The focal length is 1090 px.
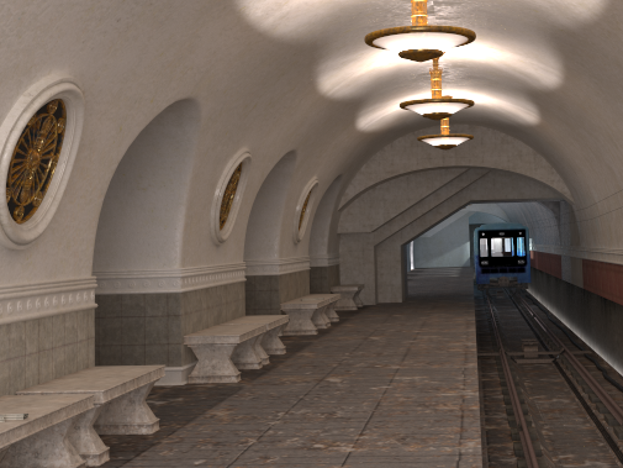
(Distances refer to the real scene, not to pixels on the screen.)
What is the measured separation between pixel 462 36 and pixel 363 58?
183 inches

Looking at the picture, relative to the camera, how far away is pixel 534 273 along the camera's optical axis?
148ft

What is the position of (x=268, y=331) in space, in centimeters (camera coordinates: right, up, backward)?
(-52, -120, -1377)

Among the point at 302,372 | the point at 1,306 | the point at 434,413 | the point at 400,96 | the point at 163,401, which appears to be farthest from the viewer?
the point at 400,96

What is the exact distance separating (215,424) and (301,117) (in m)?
6.80

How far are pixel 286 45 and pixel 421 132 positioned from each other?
42.2 feet

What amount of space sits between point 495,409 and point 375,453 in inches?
346

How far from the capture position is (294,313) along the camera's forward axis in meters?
17.9

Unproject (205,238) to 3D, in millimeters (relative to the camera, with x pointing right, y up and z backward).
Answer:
(-1227, -49, -12926)

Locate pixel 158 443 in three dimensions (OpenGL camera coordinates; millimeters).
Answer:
(-1123, -1544, -8379)

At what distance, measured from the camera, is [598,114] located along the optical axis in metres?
14.3

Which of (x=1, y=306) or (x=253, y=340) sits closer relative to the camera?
(x=1, y=306)

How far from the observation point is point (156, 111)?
9.68 m

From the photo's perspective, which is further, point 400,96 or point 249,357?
point 400,96

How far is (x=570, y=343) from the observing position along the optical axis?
25401 millimetres

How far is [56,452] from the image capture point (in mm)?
7224

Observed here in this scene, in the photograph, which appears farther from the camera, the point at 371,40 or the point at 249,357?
the point at 249,357

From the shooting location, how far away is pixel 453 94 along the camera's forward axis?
19.0m

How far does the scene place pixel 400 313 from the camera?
22.6m

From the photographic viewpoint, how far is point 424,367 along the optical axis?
12.7m

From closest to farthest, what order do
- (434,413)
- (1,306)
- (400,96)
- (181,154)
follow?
1. (1,306)
2. (434,413)
3. (181,154)
4. (400,96)

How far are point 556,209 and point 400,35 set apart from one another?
70.9 feet

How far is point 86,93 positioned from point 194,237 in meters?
4.50
